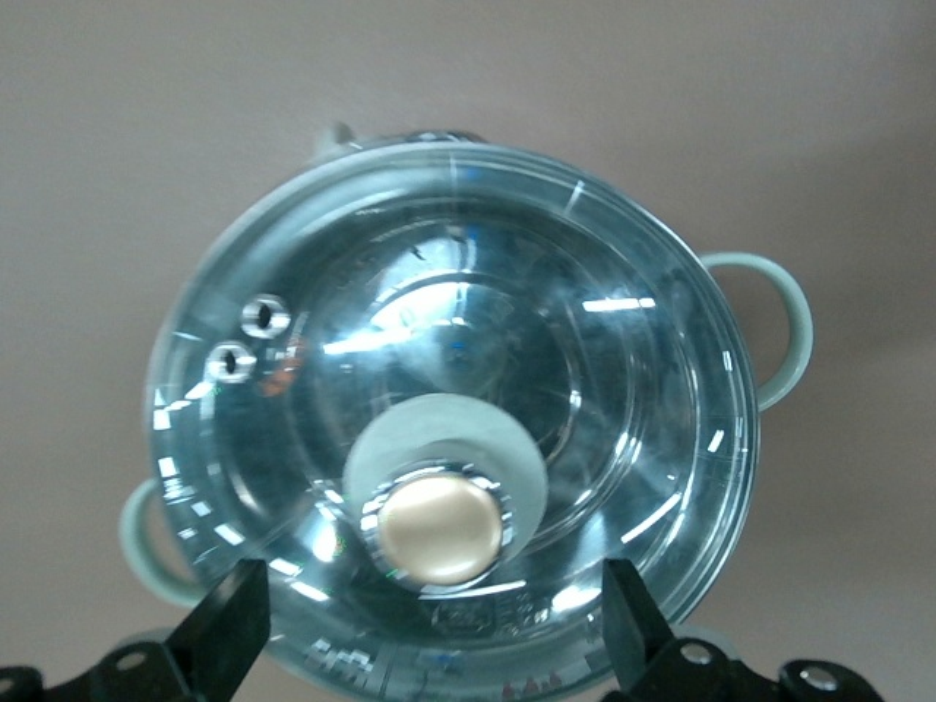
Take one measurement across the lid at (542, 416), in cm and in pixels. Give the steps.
True size ~ 24.1 cm
Endpoints: (153, 422), (755, 413)
Size in the image = sqrt((755 - 153)**2 + (422 - 413)**2) = 602 px
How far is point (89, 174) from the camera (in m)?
0.337
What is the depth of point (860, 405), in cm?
36.6
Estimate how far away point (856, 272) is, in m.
0.348
